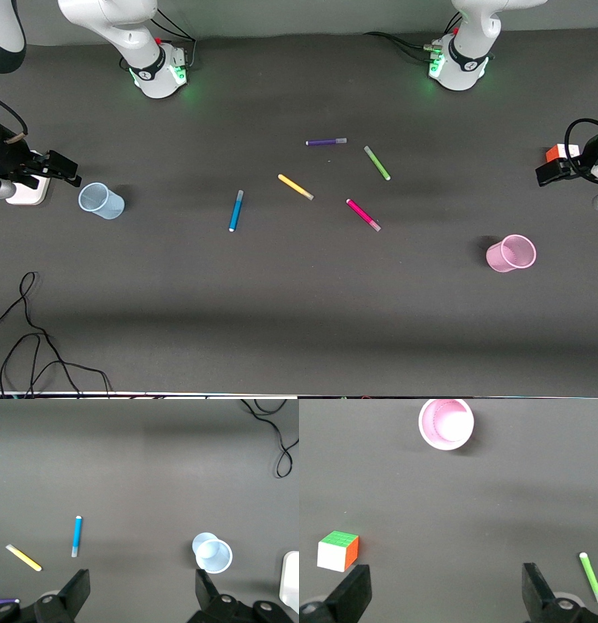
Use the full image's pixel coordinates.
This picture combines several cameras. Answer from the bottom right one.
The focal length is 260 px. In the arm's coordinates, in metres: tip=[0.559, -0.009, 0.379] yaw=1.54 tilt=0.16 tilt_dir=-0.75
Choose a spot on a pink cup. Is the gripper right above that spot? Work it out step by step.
Pink cup: at (446, 421)
Spot straight below the gripper: (477, 475)
Offset right in the picture ≈ -0.061 m
Offset up in the picture ≈ 0.109 m
Picture right, in the arm's axes = (cos(yaw), sin(yaw)) = (cos(1.54), sin(1.54)) = (0.031, 1.000)
Picture up, in the arm's axes = (-sin(yaw), cos(yaw)) = (-1.000, 0.031)
Move = offset right × picture right + offset up × picture up = -0.061 × (0.031, 1.000) + 0.109 × (-1.000, 0.031) = (-0.111, -0.058) m
New position = tip + move = (0.559, -0.009) + (-0.111, -0.058) = (0.448, -0.067) m
Distance to move = √((-0.111)² + (-0.058)²) = 0.125 m
Lined up (within 0.02 m)? 0.125 ≥ 0.02, so no
